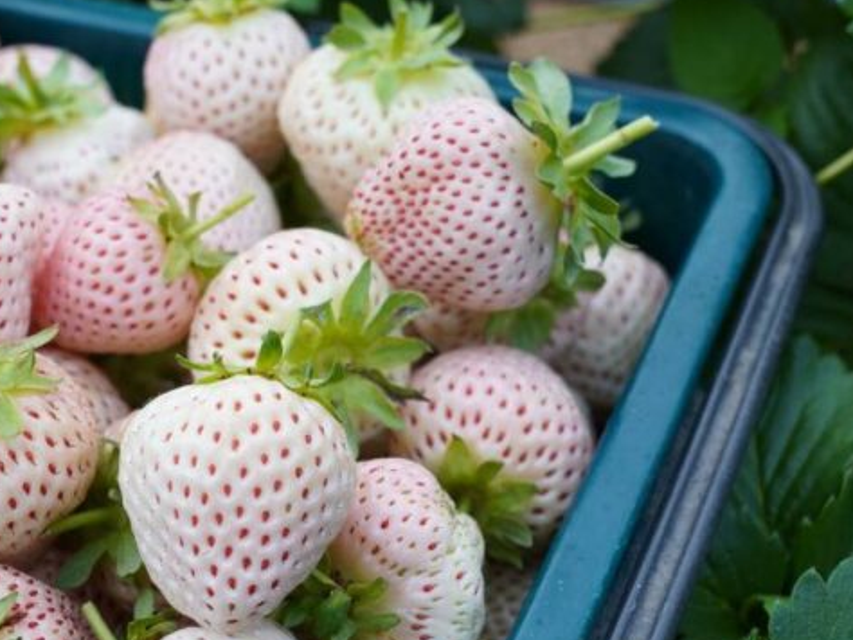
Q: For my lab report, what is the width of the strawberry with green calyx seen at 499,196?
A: About 3.5 cm
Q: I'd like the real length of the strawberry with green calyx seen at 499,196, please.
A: About 5.2 cm
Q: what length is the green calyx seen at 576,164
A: About 3.8 cm
